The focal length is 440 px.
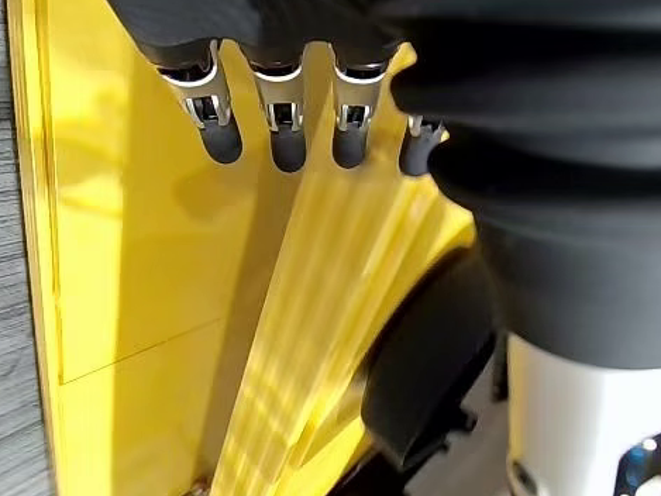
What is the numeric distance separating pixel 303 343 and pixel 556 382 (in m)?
0.129

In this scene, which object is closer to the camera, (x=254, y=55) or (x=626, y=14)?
(x=626, y=14)

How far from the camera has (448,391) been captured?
0.206m

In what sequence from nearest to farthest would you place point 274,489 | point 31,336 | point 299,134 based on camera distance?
point 299,134
point 274,489
point 31,336

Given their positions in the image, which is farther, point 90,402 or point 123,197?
point 90,402

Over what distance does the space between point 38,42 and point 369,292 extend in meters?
0.371

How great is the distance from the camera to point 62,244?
479 millimetres

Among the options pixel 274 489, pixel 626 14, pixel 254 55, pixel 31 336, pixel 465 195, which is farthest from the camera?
pixel 31 336

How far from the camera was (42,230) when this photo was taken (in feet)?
1.497

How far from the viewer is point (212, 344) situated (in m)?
0.793

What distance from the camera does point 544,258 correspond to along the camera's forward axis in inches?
2.69

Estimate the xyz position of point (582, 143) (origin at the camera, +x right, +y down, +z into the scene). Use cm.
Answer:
(3.2, -1.3, 5.7)

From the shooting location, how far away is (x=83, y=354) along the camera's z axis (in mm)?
584

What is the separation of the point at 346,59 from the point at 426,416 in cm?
16.6

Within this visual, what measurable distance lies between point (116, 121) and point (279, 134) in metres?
0.383

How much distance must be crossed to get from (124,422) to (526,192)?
2.664ft

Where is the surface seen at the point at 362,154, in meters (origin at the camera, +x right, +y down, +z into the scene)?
(0.010, -0.029, 0.137)

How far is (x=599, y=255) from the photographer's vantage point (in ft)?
0.205

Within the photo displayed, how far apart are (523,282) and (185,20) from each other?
80mm

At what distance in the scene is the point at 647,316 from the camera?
66 mm

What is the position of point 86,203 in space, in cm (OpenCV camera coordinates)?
(-26.6, -4.8, 47.4)

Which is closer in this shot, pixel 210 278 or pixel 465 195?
pixel 465 195

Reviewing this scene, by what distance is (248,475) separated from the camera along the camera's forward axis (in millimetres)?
263
